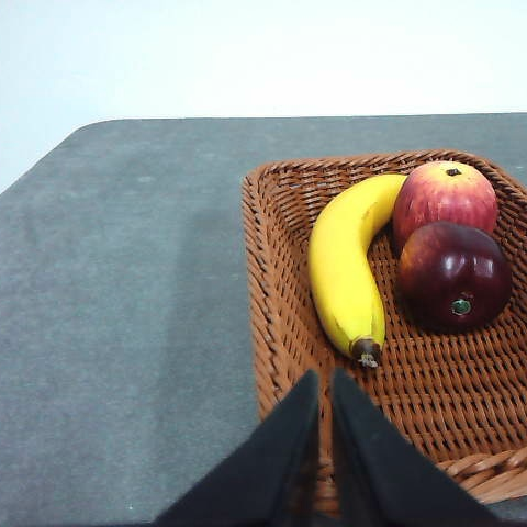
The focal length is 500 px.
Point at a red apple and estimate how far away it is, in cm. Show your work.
Position in the image: (450, 191)
Edges: (393, 212), (493, 190)
Span in the image = √((493 - 393)² + (212 - 190)²) = 102 px
True span ≈ 6.7 cm
Distance from the camera = focal length · true span / span in the image = 500 · 6.7 / 102 = 32.8 cm
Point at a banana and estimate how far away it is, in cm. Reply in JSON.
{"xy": [347, 301], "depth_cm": 26.5}
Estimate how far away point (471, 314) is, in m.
0.278
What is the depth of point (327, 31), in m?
0.627
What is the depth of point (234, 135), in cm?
62.7
